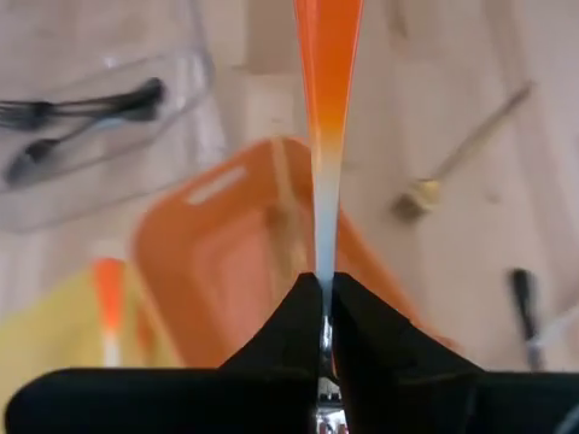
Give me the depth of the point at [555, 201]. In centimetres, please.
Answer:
31.5 centimetres.
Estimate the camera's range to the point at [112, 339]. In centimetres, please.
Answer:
26.6 centimetres.
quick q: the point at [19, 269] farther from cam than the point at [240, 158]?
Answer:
Yes.
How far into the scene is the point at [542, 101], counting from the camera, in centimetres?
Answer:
34.4 centimetres.
